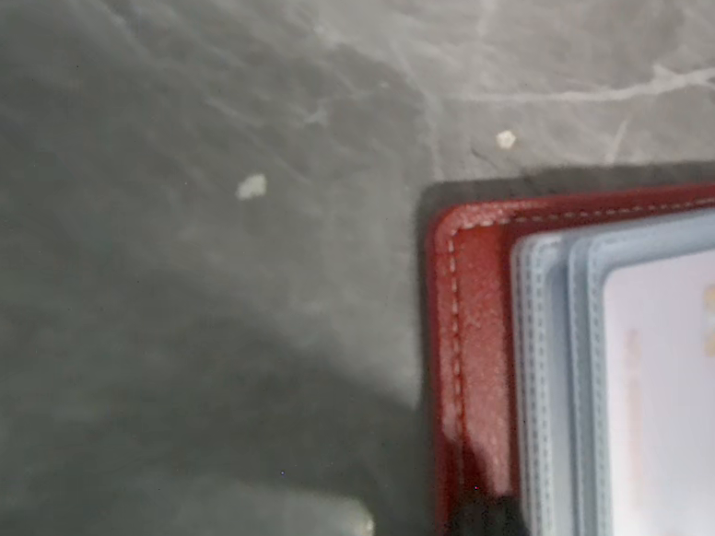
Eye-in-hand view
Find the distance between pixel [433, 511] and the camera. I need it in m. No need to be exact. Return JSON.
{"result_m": 0.10}
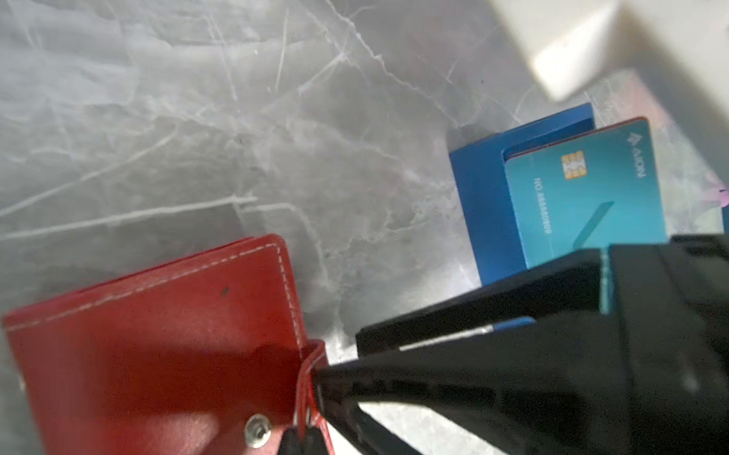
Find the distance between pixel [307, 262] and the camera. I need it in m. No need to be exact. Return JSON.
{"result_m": 0.13}
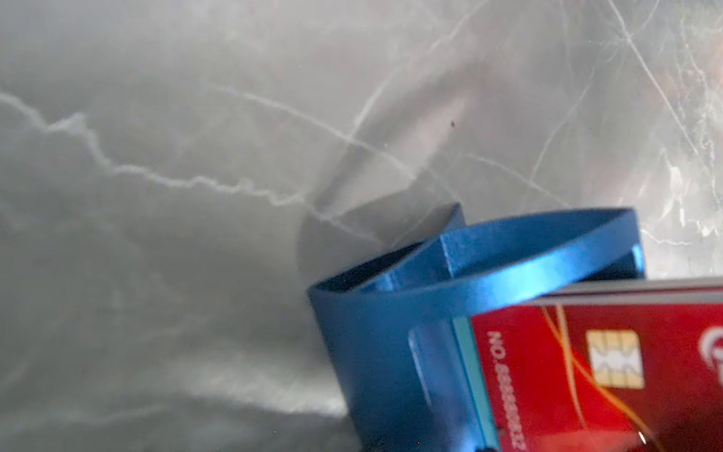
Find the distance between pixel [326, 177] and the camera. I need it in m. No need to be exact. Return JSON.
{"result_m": 0.09}
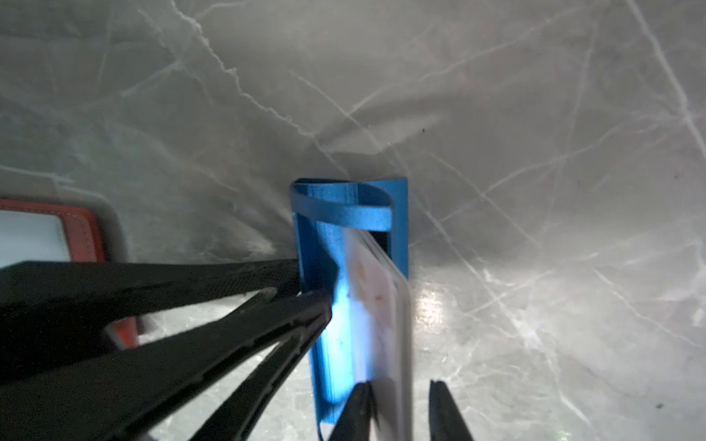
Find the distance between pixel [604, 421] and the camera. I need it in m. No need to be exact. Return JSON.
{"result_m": 0.13}
